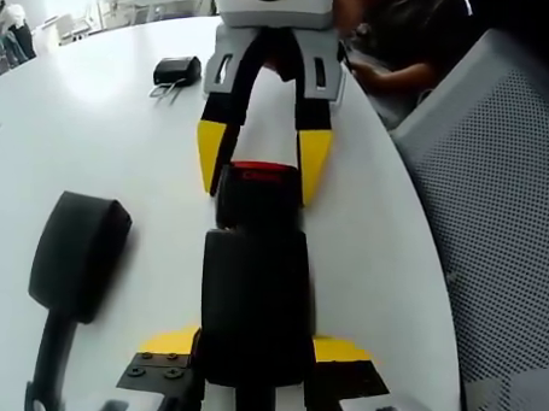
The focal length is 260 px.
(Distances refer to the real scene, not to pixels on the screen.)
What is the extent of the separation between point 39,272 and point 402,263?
0.717ft

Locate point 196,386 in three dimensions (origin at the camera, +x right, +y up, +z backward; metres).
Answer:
(-0.024, -0.058, -0.064)

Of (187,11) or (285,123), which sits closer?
(285,123)

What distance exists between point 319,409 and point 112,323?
113 millimetres

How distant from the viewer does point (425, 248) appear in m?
0.16

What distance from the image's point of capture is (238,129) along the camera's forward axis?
0.17m

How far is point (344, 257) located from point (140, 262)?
4.75 inches

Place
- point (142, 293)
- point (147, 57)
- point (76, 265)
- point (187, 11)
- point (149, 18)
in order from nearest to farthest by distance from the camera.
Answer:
point (76, 265), point (142, 293), point (147, 57), point (149, 18), point (187, 11)

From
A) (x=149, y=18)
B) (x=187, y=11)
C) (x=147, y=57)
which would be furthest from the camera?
(x=187, y=11)

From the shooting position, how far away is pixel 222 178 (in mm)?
145

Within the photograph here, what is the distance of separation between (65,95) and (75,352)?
32.5 centimetres

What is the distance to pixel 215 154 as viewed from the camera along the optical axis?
0.16 m

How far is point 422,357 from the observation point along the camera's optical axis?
0.11 meters

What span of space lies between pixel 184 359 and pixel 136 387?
22 mm

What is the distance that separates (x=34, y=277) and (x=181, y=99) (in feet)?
0.68

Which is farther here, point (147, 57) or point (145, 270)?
point (147, 57)

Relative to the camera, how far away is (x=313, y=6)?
12.9 centimetres

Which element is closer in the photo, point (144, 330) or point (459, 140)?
point (144, 330)

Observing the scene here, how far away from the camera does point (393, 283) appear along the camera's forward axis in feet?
0.47

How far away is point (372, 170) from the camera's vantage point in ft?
0.65

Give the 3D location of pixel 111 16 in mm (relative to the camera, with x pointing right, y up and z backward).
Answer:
(-2046, 2556, -2149)

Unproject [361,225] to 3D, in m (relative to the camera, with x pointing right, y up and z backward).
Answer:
(0.058, -0.013, -0.164)

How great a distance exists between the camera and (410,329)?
4.92 inches
